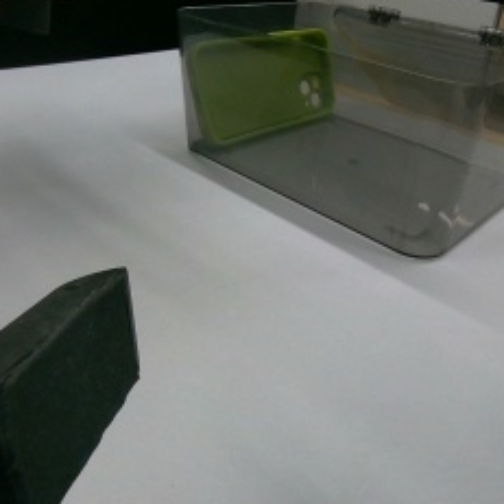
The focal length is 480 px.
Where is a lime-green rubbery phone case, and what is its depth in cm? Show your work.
Position in the image: (260, 84)
Endpoints: (254, 38), (267, 131)
Size in pixels = sqrt((267 - 254)^2 + (131 - 38)^2) = 94 px
Physical size ≈ 5.5 cm
Depth = focal length * physical size / size in pixels = 480 * 5.5 / 94 = 28.1 cm
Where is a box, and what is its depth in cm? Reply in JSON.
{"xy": [380, 112], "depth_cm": 24.2}
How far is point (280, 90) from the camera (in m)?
0.281
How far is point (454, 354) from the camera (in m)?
0.210
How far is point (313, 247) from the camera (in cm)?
27.3
